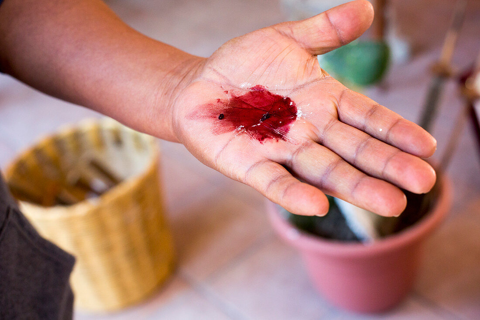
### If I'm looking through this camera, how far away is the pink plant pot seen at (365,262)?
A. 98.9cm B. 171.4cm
A

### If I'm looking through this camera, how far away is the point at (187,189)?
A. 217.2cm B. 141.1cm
B

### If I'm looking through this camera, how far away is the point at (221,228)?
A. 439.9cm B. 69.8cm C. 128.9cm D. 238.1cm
C

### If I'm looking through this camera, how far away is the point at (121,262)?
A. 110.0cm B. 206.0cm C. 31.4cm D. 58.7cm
A

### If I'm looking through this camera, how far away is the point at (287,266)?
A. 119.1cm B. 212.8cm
A

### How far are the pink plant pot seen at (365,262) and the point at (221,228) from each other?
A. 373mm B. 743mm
A

